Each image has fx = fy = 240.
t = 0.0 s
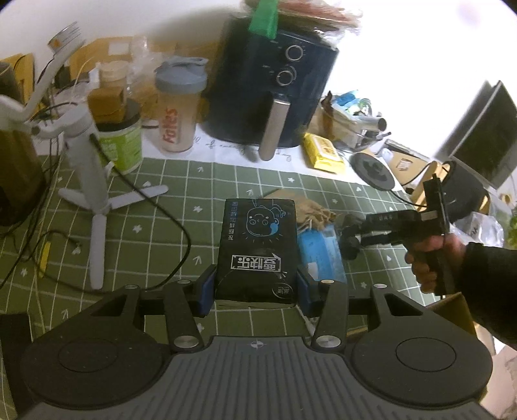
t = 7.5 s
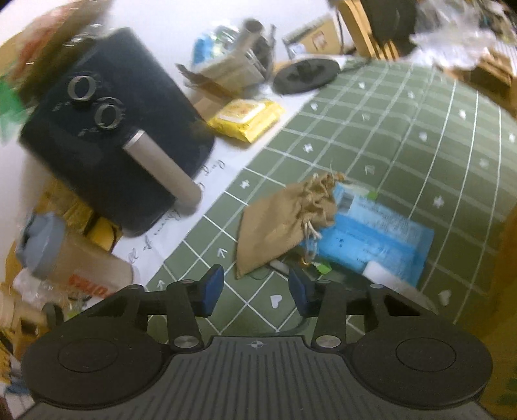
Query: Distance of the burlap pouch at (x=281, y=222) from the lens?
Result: 237 mm
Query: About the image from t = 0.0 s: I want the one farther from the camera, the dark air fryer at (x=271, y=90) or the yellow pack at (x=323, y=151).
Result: the yellow pack
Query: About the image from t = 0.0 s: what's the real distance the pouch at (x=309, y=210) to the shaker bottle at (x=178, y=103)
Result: 290 mm
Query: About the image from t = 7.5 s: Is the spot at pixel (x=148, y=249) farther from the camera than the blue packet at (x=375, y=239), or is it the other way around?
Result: the spot at pixel (x=148, y=249)
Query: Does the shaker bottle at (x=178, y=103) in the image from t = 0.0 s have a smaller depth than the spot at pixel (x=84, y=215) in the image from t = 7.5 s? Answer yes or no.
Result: yes
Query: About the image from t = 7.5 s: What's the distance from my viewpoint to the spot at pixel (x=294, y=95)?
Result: 431 mm
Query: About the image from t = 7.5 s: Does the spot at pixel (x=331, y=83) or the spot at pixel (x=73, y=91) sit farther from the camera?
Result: the spot at pixel (x=331, y=83)
